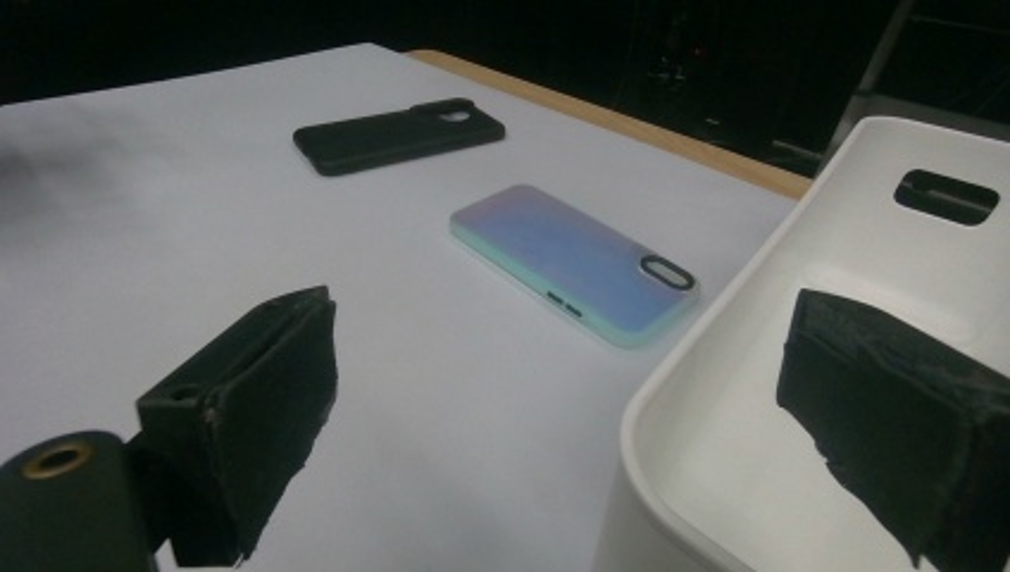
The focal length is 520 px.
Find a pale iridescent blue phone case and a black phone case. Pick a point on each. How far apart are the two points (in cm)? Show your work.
Pale iridescent blue phone case: pixel (572, 260), depth ~ 30.0 cm
Black phone case: pixel (396, 134), depth ~ 41.8 cm
Offset in the image plane ~ 16.6 cm
Depth offset = 41.8 - 30.0 = 11.8 cm
Distance = sqrt(offset in the image plane**2 + depth offset**2) = sqrt(16.6**2 + 11.8**2) = 20.4 cm
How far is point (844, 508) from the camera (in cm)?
19.4
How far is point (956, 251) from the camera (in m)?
0.269
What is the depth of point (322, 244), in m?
0.312
